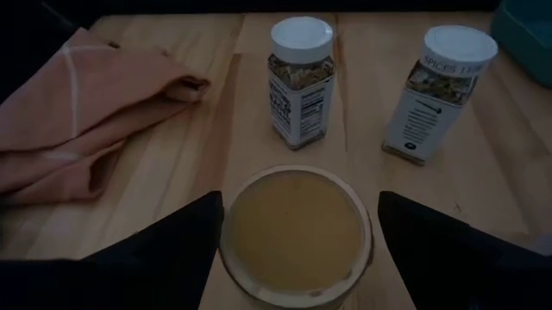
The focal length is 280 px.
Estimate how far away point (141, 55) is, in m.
0.324
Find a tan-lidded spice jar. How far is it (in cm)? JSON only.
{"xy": [302, 67], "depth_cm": 20.4}
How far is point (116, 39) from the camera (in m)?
0.416
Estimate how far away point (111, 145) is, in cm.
27.2
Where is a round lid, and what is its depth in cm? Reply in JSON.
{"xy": [461, 43], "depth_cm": 18.2}
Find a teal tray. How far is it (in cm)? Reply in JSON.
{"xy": [516, 34], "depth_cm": 32.3}
